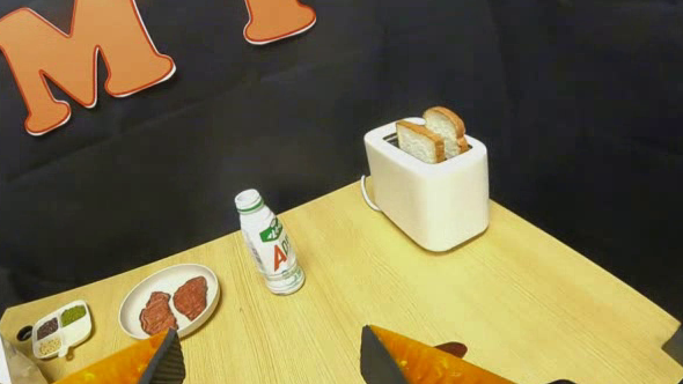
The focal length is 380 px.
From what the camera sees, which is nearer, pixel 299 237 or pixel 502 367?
pixel 502 367

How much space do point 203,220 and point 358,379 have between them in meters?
0.595

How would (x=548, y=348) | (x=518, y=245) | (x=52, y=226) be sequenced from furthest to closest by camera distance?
(x=52, y=226), (x=518, y=245), (x=548, y=348)

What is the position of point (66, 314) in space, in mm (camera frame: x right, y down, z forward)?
(-558, 311, 581)

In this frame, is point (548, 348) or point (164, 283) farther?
point (164, 283)

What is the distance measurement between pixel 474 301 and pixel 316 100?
0.572m

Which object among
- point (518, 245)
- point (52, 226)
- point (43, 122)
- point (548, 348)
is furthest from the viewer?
point (52, 226)

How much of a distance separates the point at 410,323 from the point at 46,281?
0.935 meters

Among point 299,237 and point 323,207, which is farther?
point 323,207

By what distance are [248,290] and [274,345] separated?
5.86 inches

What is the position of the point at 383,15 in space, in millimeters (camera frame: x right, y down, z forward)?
(115, -450, 756)

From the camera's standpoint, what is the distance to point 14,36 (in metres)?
0.471

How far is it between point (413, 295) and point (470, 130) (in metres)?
0.664

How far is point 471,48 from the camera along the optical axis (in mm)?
871

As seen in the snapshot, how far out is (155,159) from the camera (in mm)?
722

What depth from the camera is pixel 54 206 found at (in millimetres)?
674

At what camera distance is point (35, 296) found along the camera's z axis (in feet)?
2.471

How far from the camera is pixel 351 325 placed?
0.462 meters

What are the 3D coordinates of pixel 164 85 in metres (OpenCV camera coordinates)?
(-0.351, -0.248, 0.659)

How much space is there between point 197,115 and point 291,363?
1.883 feet

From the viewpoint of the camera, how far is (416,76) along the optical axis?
2.803ft

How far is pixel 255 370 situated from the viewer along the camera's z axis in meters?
0.423

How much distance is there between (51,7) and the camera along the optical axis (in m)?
0.482
